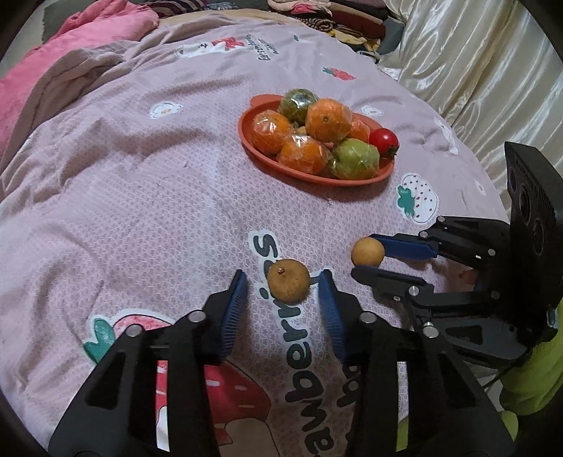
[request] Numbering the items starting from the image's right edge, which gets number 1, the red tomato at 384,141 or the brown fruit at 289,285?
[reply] The red tomato.
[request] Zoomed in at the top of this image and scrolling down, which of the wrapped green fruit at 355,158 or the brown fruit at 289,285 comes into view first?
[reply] The wrapped green fruit.
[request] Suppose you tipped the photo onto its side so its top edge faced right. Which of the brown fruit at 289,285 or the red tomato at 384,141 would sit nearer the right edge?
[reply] The red tomato.
